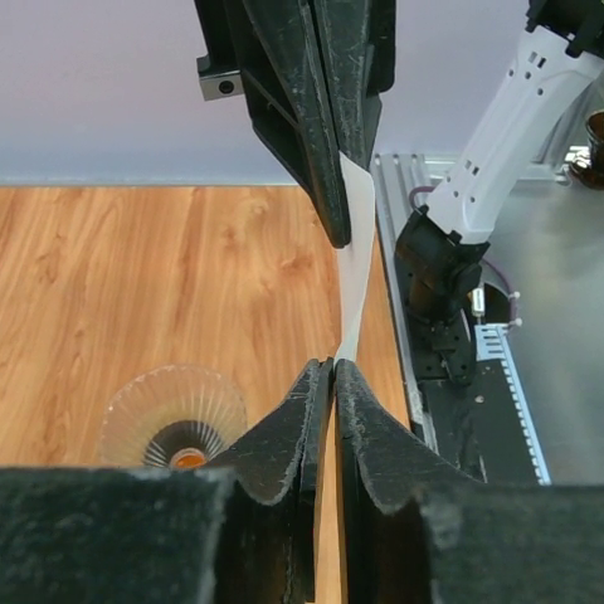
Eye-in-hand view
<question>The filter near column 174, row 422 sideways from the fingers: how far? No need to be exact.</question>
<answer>That's 0.12 meters to the left.</answer>
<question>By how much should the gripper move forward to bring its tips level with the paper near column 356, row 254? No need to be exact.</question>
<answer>Still 0.05 meters.</answer>
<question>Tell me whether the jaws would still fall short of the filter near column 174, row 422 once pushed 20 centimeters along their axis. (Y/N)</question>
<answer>N.</answer>
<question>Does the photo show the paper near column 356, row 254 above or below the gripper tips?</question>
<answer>In the photo, the paper near column 356, row 254 is above the gripper tips.</answer>
